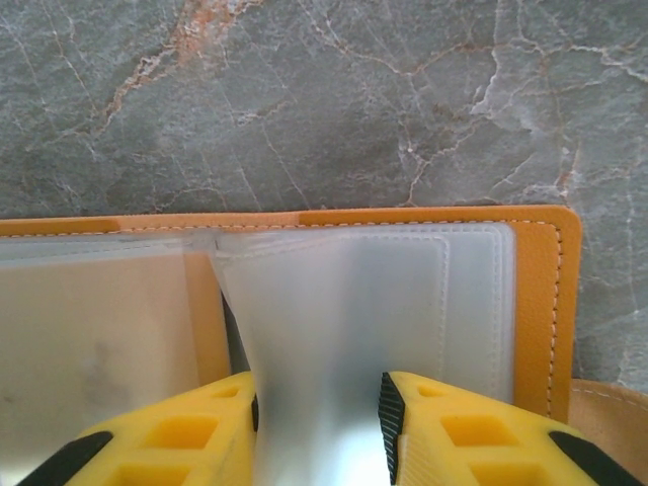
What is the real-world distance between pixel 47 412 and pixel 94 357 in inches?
0.79

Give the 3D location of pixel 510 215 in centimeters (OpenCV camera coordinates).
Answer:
(3.8, -0.5, 8.2)

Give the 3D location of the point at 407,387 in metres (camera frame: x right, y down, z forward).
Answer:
(0.016, 0.030, 0.079)

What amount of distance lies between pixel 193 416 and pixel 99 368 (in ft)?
0.118

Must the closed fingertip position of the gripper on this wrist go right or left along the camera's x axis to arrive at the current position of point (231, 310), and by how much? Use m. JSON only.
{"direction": "left", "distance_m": 0.022}

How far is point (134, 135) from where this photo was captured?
0.092 m

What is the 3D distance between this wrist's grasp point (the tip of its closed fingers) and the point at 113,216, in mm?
67

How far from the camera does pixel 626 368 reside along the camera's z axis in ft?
0.293

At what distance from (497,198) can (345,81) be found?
0.136 feet

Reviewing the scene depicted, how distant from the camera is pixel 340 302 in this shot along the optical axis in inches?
3.28

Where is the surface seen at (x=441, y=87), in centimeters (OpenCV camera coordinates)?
(2.4, -3.2, 8.2)

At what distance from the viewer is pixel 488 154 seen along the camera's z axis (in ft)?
0.275

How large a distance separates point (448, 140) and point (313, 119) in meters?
0.029

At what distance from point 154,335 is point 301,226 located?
41 millimetres

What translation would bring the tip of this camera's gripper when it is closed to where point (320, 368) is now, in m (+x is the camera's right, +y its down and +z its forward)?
(-0.002, -0.007, -0.008)

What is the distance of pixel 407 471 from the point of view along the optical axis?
71 mm

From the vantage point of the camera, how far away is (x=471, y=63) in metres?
0.081

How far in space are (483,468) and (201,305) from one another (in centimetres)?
6.2

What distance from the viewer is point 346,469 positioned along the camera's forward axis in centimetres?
9.0

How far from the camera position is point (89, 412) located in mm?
93

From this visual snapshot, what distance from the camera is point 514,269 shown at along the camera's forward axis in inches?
3.20
